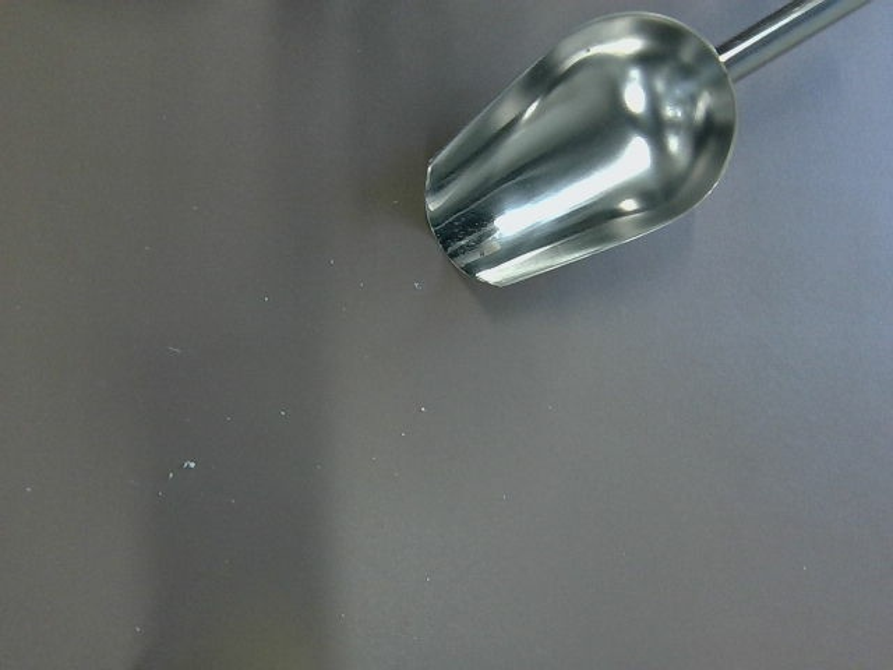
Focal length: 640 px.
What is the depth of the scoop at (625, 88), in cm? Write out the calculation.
Physical size: about 9.4 cm
Edge pixels: (578, 31), (708, 191)
Apparent size = sqrt((708 - 578)^2 + (191 - 31)^2) = 206 px
Distance from the camera = focal length * physical size / apparent size = 640 * 9.4 / 206 = 29.2 cm
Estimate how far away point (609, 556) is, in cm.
33.3
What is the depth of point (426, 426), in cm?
32.7
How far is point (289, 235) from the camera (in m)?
0.322
